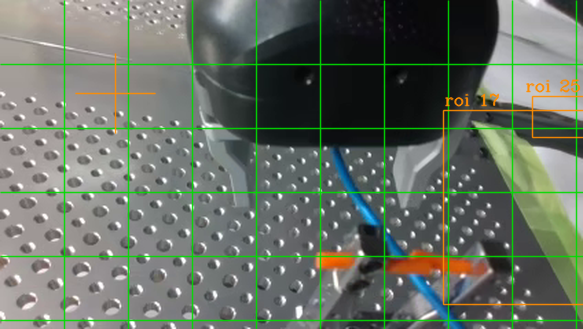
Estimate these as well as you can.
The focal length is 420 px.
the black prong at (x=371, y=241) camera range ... 77 mm
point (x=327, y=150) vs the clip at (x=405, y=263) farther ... point (x=327, y=150)
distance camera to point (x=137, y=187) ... 273 mm
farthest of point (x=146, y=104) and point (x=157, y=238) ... point (x=146, y=104)
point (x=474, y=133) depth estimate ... 415 mm
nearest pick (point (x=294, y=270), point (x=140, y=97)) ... point (x=294, y=270)
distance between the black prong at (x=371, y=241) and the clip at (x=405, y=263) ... 9 mm
